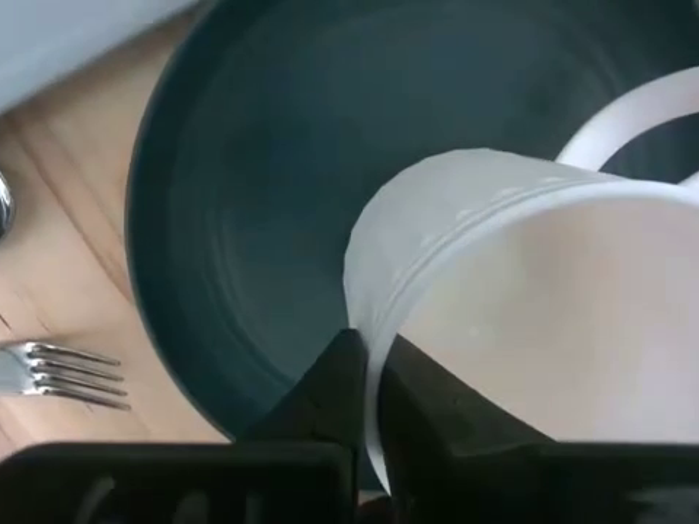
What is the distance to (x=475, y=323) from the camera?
0.15 meters

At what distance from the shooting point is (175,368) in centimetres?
15.4

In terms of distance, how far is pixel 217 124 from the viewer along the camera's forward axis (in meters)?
0.15

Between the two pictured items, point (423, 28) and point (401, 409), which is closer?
point (401, 409)

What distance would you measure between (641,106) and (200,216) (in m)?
0.14

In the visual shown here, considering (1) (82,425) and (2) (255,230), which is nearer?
(2) (255,230)

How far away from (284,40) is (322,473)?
140mm

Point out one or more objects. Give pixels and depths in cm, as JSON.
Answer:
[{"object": "white mug", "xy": [580, 320], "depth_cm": 14.3}]

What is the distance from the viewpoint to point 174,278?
0.16m

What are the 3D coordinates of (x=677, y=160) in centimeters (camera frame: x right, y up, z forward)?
(11.4, 3.5, 17.2)

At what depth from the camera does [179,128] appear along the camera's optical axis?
14.2 centimetres

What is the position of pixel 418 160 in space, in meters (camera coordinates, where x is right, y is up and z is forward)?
(0.024, 0.036, 0.170)

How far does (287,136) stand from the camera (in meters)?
0.16

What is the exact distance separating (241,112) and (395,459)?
115 mm

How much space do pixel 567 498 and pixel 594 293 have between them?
0.12m

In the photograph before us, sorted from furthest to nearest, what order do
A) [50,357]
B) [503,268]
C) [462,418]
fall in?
1. [50,357]
2. [503,268]
3. [462,418]

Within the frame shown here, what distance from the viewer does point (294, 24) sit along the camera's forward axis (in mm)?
144

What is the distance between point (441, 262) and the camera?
0.09m
